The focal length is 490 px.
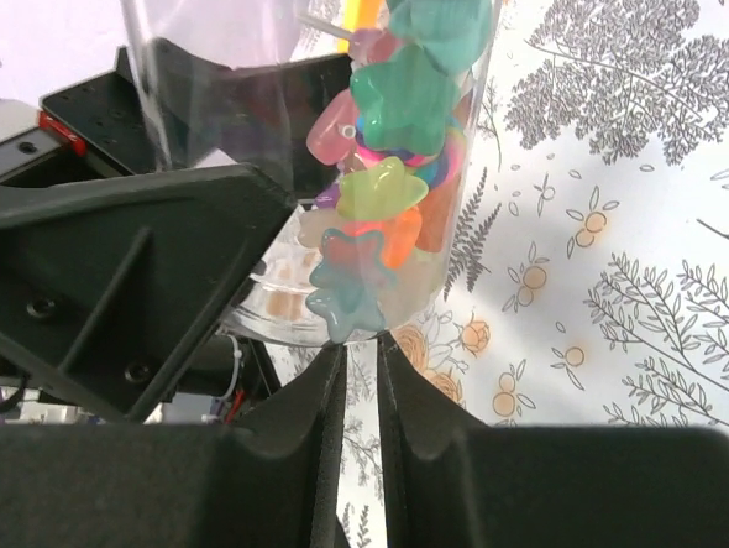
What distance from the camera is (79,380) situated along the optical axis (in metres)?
0.12

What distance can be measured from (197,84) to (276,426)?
6.7 cm

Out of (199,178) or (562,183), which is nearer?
(199,178)

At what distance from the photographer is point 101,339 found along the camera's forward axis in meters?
0.13

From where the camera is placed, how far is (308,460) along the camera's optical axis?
0.212 ft

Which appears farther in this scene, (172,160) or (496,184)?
(496,184)

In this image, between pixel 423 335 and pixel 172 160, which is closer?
pixel 172 160

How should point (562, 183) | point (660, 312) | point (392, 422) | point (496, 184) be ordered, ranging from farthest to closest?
point (496, 184)
point (562, 183)
point (660, 312)
point (392, 422)

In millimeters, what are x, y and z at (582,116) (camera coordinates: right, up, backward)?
(102, 74, -227)

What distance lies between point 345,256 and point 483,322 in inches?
5.91

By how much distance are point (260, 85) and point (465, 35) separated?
0.04 m

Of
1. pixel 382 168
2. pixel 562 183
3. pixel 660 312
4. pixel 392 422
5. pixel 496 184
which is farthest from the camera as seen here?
pixel 496 184

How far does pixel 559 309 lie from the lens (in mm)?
213

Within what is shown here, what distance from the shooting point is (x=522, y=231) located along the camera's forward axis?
0.24m

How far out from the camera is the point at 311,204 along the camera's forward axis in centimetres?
10.9

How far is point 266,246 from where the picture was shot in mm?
100

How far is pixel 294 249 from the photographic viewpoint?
11.7cm

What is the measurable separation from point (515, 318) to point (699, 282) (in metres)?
0.08

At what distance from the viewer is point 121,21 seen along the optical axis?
580 millimetres

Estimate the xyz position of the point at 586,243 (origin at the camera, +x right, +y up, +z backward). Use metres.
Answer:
(0.096, 0.013, -0.210)

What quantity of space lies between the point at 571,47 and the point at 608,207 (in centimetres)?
9.4

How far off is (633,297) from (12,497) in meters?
0.20

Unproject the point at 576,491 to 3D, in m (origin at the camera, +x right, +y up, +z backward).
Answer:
(0.014, -0.014, -0.031)
